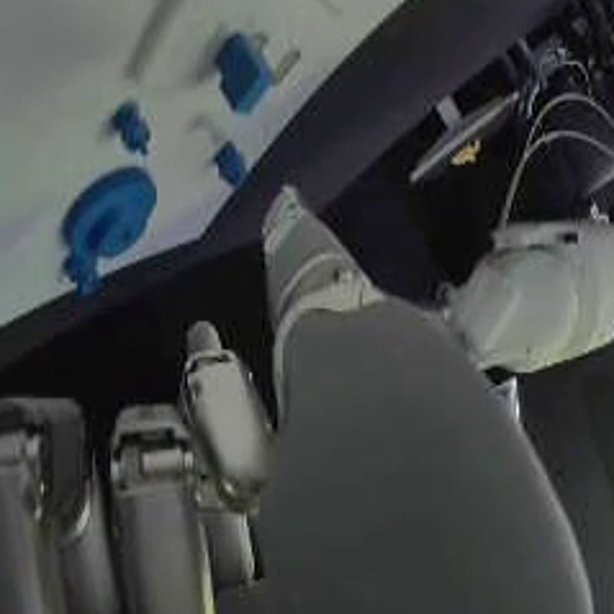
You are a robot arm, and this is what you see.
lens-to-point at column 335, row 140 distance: 417mm
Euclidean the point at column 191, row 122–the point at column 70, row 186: 75mm
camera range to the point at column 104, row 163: 164mm
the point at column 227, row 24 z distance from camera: 139mm
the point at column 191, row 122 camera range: 195mm
